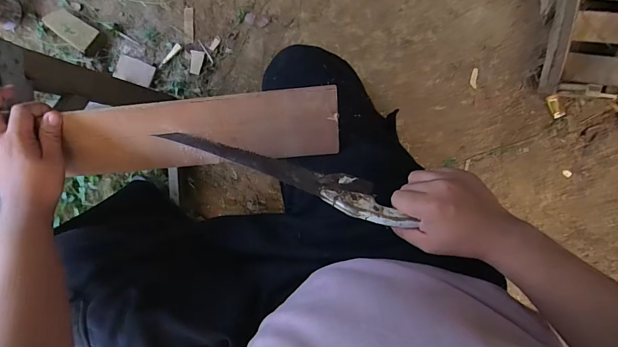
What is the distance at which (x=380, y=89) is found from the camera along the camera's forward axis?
1.013 meters

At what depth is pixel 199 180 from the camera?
1.077 metres

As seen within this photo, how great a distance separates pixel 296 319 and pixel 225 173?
0.757 meters

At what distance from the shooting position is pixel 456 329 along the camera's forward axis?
281 mm

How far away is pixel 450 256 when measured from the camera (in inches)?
16.81

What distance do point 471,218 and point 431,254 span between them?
6.4 centimetres

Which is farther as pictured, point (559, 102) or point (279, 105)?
point (559, 102)

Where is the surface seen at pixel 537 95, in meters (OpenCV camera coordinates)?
(0.571, -0.195, 0.954)

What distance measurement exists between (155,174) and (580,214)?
1162mm

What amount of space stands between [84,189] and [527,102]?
1248 millimetres

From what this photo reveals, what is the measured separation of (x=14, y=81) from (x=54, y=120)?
0.169m

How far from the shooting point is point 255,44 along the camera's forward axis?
3.408 ft

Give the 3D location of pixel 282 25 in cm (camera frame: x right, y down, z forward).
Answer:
(-7.5, -41.1, 102.0)

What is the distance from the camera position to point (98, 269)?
48.1 cm

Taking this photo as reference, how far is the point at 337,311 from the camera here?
35.3 cm

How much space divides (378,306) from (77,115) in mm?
423

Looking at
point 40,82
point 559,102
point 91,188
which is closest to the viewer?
point 40,82

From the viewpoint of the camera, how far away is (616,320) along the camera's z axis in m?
0.350

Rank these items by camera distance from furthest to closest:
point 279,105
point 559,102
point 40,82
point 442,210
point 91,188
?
point 91,188 → point 559,102 → point 40,82 → point 279,105 → point 442,210

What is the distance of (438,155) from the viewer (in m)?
1.005

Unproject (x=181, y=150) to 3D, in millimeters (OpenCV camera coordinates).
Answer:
(-172, -31, 490)

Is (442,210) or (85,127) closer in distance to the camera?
(442,210)

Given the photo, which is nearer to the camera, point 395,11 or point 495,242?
point 495,242
